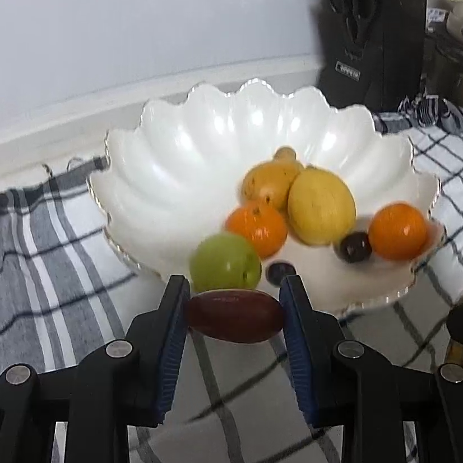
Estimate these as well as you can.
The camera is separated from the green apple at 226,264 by 21.2 cm.
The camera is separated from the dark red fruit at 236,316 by 10.9 cm.
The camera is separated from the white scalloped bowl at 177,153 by 33.9 cm.
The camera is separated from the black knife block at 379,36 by 37.0 cm.
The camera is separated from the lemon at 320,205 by 25.4 cm.
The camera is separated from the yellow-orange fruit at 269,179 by 29.0 cm.
